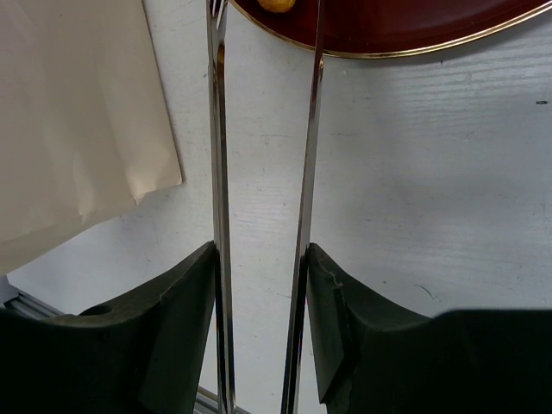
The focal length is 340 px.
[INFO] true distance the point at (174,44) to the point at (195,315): 0.255 metres.
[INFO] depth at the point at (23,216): 0.229 metres.
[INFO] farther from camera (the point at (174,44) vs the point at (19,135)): The point at (174,44).
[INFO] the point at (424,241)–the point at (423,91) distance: 0.089 metres.
